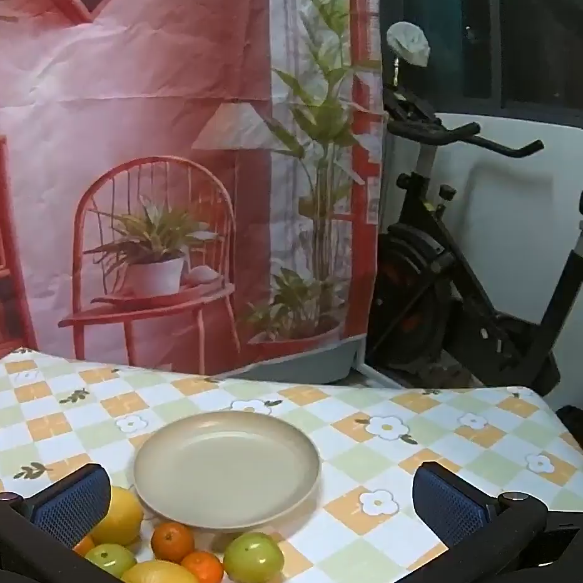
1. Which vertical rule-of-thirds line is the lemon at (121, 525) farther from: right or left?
Right.
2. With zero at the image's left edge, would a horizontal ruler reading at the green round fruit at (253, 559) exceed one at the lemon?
Yes.
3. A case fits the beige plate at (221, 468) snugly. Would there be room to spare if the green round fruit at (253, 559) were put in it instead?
Yes.
